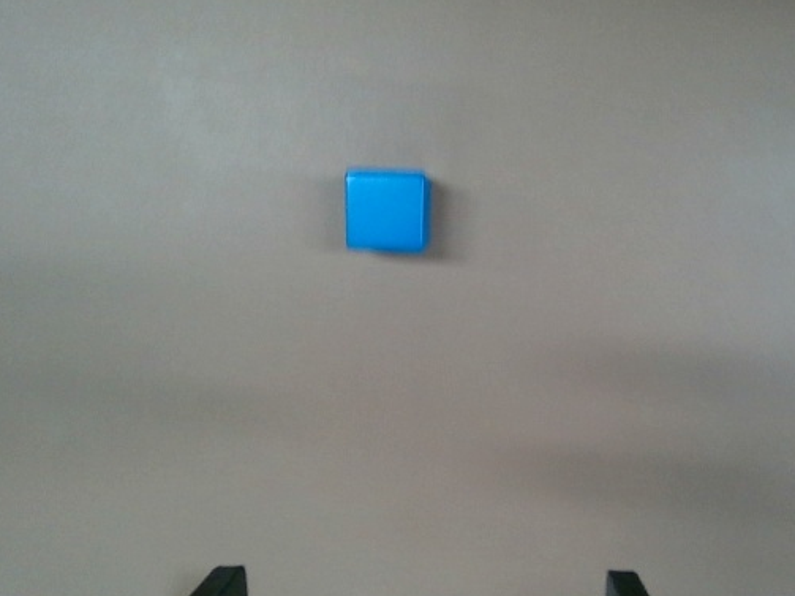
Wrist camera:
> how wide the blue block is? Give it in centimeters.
5 cm
